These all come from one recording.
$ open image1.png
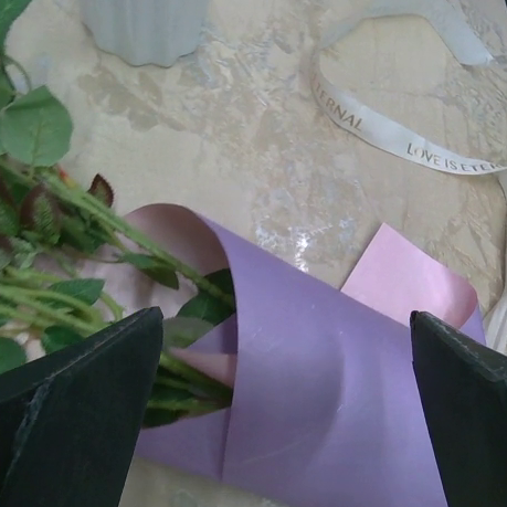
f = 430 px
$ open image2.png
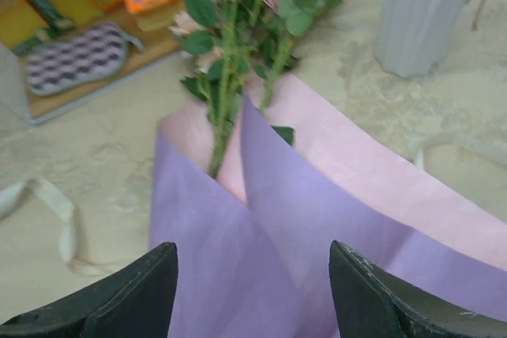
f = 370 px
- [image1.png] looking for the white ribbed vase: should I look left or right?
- Left.
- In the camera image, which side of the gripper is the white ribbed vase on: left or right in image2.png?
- Right.
